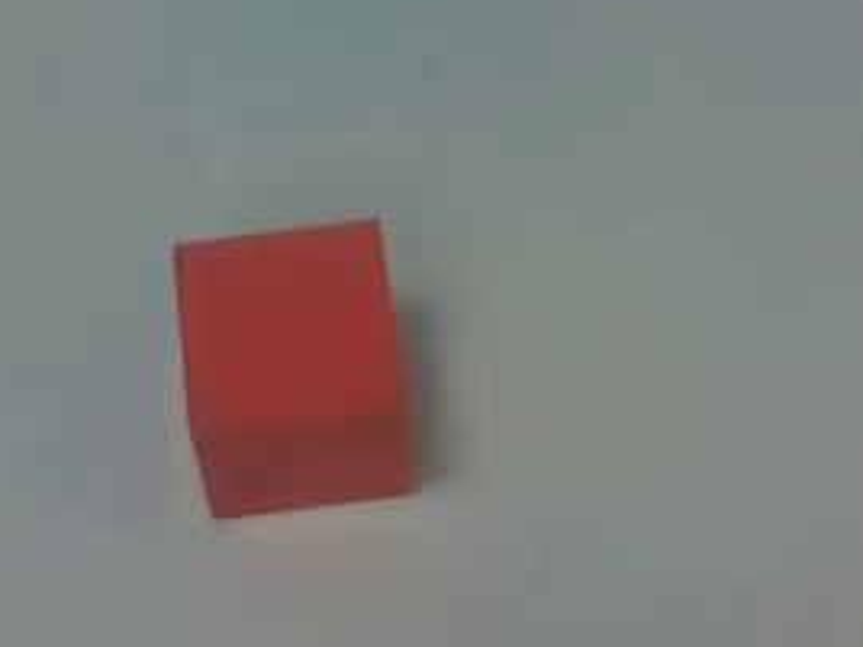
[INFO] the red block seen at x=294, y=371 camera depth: 35.6cm
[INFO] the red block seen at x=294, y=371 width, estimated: 3.9cm
